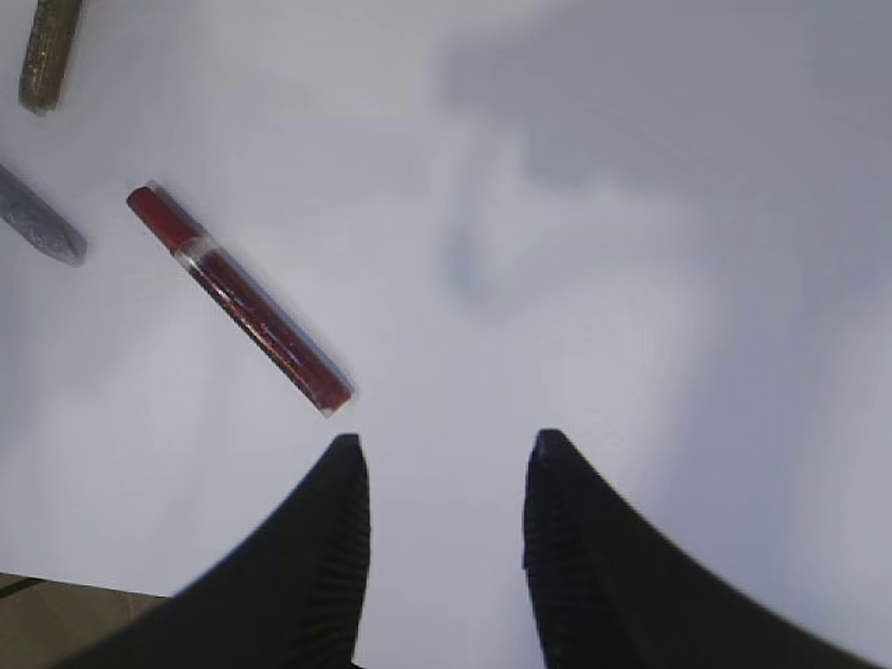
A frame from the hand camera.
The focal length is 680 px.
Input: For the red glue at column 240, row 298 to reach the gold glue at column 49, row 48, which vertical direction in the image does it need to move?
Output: up
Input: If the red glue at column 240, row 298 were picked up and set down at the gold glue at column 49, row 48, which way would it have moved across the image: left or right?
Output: left
